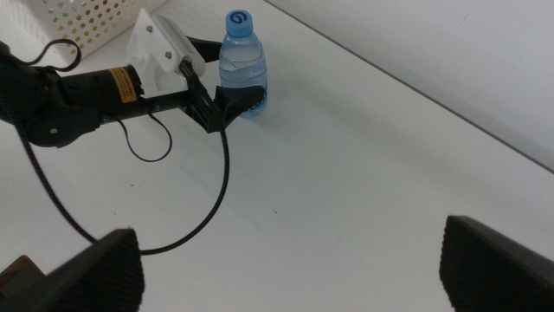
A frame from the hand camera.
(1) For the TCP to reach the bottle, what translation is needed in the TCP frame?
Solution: Roughly 4.8 cm to the left, 0.7 cm up and 39.3 cm forward.
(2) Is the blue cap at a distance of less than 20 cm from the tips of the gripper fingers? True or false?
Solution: false
